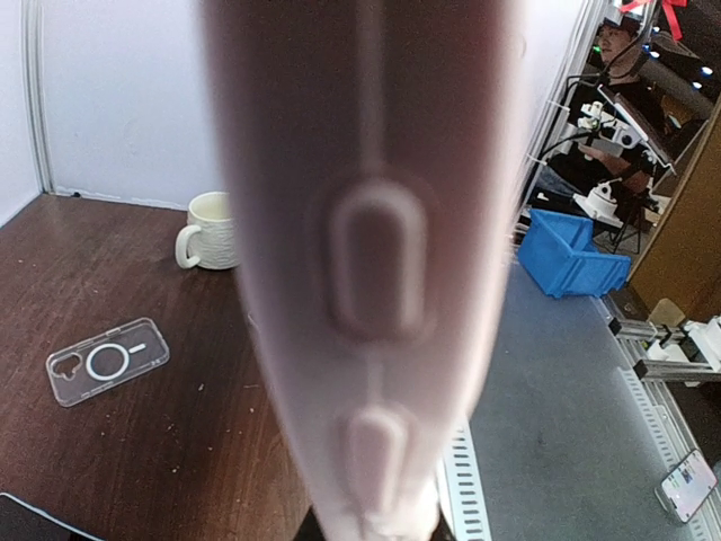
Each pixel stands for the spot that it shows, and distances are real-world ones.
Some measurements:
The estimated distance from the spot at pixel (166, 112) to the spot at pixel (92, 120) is 17.8 centimeters.
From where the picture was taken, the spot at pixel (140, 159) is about 64.0 centimeters away.
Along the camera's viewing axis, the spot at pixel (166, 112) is 58.9 centimeters out.
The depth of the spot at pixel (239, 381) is 40.4 centimeters.
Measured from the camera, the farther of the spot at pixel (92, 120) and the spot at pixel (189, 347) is the spot at pixel (92, 120).
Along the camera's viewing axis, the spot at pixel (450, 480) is 36.0 centimeters out.
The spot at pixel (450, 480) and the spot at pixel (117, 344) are 41.7 centimeters apart.
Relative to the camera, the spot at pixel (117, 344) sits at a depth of 39.1 centimeters.
